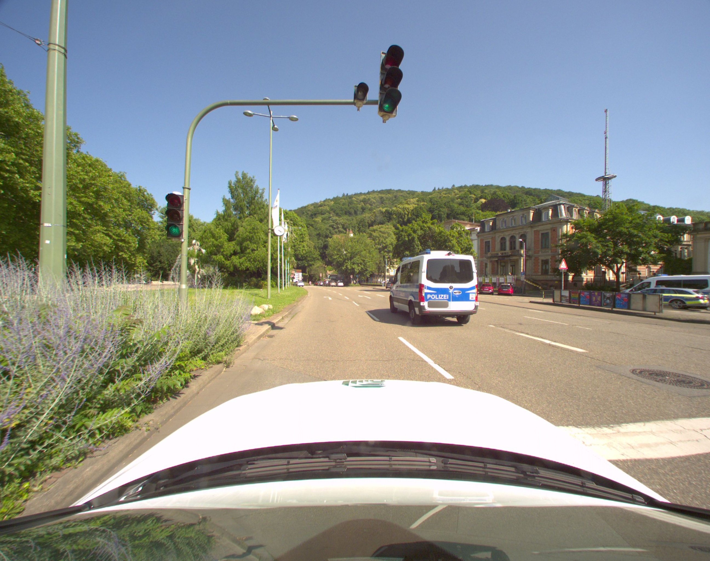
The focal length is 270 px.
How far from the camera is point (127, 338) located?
2553 mm

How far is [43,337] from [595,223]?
4136 centimetres

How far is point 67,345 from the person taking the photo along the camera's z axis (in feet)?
7.13

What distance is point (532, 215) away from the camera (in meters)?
42.8

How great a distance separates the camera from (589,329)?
27.8ft

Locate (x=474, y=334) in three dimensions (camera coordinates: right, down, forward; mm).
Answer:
(3139, 1489, 7269)

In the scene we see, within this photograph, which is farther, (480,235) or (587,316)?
(480,235)

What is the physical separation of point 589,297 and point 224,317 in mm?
20528

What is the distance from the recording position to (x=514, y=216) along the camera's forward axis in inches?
1785

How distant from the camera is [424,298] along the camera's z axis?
26.9 ft

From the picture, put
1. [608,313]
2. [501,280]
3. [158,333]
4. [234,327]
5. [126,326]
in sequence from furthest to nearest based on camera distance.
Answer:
1. [501,280]
2. [608,313]
3. [234,327]
4. [158,333]
5. [126,326]

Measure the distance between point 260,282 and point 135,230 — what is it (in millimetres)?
30169

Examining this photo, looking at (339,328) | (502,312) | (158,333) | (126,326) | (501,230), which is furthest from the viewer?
(501,230)

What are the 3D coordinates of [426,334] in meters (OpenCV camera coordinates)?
(1.88, 1.53, 7.47)

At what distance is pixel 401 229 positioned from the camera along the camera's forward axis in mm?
34376

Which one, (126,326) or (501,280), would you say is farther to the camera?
(501,280)

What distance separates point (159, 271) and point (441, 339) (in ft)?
221

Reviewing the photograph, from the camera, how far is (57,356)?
202 centimetres

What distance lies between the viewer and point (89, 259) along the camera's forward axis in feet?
91.9

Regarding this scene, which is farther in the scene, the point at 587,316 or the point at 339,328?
the point at 587,316

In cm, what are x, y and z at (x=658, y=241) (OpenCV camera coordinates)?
(3104, -387, 2758)

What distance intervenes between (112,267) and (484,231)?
54.6 meters

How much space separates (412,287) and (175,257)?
66.7 metres
